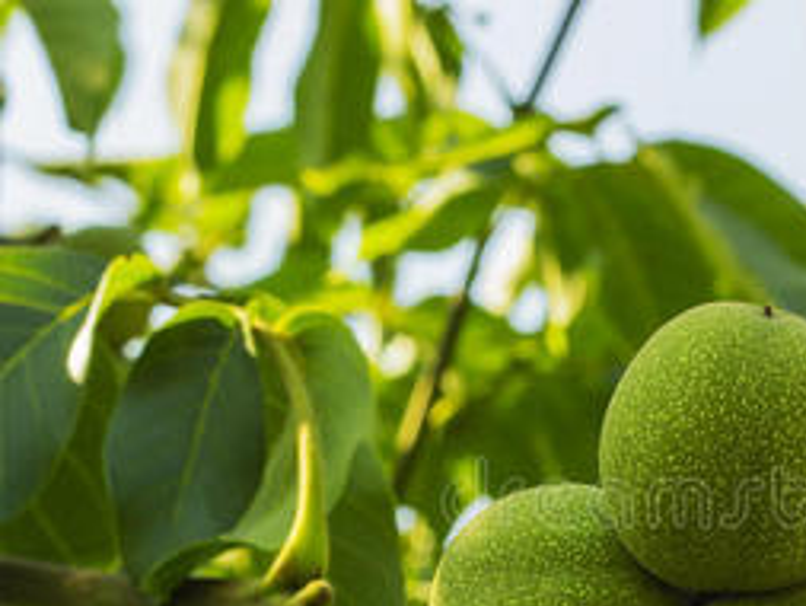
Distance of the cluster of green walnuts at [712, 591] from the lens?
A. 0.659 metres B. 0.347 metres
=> B.
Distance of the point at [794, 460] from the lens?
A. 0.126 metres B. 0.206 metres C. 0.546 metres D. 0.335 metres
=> D.
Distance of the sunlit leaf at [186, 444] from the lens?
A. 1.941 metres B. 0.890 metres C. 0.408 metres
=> C.
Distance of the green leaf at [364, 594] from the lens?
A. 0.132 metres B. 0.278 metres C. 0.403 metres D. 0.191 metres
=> C.
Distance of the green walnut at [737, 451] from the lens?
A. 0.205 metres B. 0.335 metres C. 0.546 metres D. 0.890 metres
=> B.
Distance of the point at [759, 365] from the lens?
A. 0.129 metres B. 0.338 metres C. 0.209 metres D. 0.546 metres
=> B.
